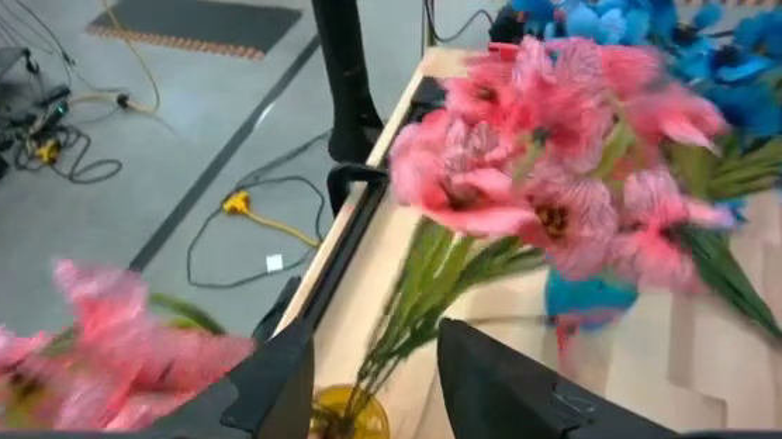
1. As the camera sees it, on which side, left or right, is the teal vase @ x=577, y=297 free to be touched without a sideways swipe also catching the yellow vase @ x=370, y=436?
Right.
2. In the camera view, does sliding the yellow vase @ x=370, y=436 away from the teal vase @ x=577, y=297 mean moving it left or right?
Left.
